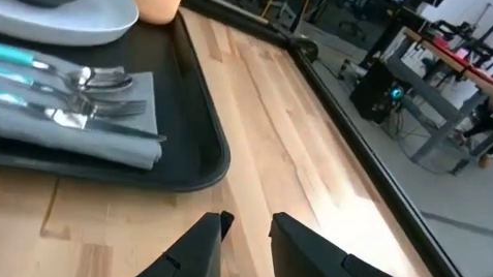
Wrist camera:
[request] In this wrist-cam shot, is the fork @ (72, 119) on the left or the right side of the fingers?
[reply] Left
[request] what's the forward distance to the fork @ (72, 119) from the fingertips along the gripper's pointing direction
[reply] Around 15.9 cm
